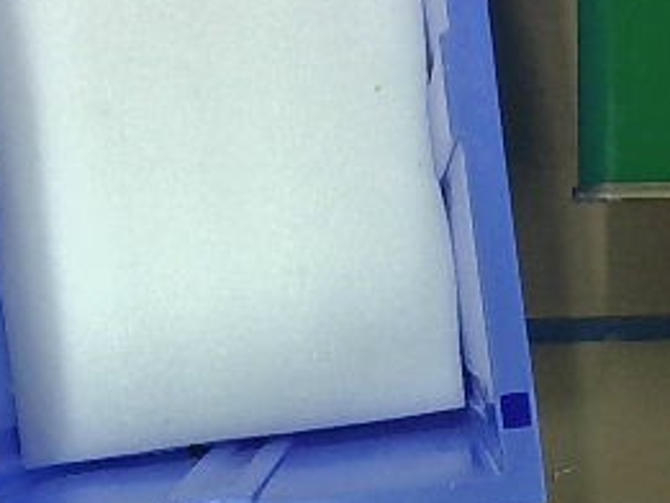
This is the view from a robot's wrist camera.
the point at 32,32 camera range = 17.8 inches.
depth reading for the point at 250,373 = 17.4 inches.
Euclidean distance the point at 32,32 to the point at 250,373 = 5.9 inches.
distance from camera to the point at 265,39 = 17.7 inches.
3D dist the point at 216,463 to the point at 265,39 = 6.2 inches.
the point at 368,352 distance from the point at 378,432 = 1.2 inches.
